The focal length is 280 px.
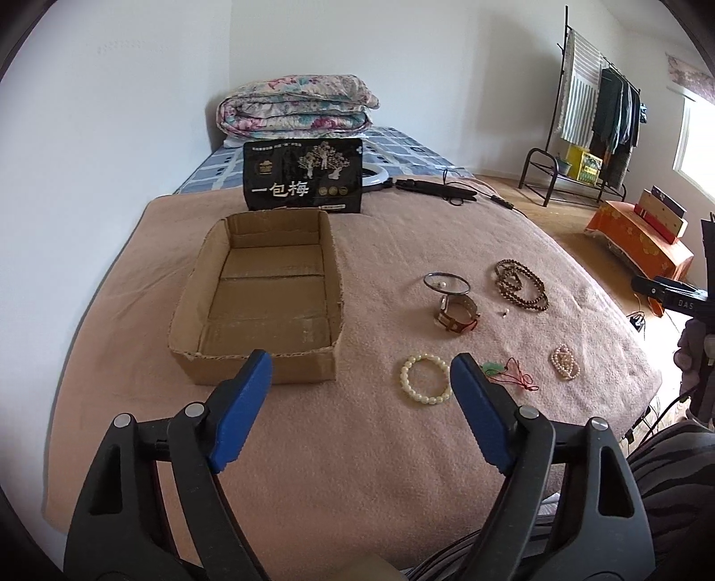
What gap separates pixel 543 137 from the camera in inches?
70.90

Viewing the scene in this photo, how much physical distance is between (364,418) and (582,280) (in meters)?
0.513

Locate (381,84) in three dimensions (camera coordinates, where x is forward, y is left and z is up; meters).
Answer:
(1.426, -0.147, 1.262)

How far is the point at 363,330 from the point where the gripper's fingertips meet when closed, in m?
0.194

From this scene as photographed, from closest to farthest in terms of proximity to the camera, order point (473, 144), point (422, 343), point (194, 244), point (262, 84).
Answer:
point (422, 343) → point (194, 244) → point (262, 84) → point (473, 144)

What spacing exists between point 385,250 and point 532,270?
28.2 centimetres

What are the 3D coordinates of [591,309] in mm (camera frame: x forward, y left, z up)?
(368, -423, -49)

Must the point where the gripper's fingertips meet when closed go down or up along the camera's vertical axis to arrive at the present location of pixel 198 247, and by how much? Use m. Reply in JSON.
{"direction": "up", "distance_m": 0.099}

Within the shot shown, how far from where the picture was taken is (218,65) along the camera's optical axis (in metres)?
0.945

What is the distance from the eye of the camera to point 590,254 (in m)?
1.201

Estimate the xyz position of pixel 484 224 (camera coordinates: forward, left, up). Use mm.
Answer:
(565, -281, 132)

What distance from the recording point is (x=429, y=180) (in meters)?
0.727

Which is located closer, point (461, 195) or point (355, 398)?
point (355, 398)

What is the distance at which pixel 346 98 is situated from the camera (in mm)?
1034

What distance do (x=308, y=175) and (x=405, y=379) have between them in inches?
16.29

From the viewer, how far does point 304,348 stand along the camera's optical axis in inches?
11.33

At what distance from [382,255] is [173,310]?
12.93 inches

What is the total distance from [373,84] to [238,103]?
0.918m

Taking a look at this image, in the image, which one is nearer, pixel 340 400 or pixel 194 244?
pixel 340 400

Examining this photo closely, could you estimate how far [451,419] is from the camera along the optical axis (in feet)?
0.793

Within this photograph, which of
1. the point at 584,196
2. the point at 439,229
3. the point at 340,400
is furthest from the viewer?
the point at 584,196

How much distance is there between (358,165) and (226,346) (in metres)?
0.404

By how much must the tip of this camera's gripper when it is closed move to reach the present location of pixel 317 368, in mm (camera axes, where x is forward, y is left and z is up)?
(110, 36, -43)

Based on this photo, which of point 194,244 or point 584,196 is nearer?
point 194,244

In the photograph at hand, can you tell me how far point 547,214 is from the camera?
1.548m

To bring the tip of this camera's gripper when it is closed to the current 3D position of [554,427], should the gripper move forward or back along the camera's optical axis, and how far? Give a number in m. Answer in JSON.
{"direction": "back", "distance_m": 0.069}

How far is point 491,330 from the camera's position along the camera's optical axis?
13.03 inches
